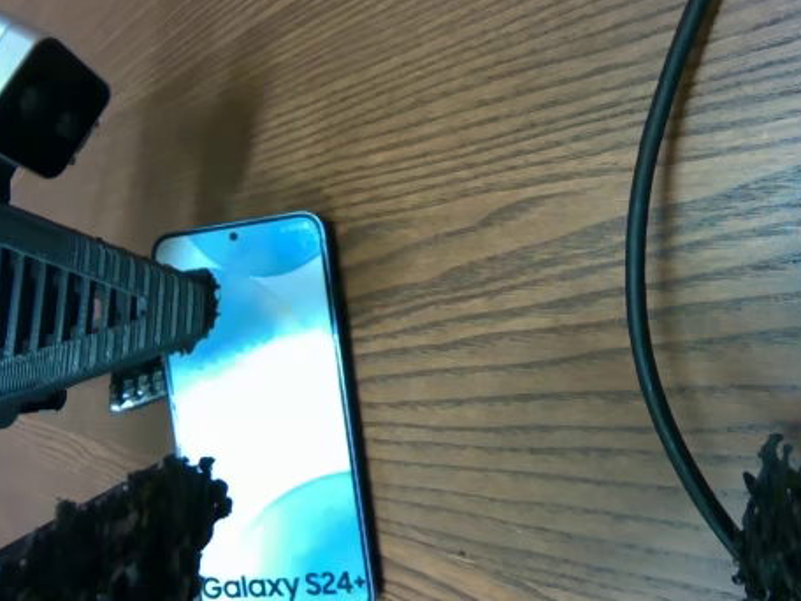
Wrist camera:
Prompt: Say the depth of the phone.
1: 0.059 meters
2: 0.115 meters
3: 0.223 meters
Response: 3

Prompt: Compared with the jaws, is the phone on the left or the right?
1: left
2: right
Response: 1

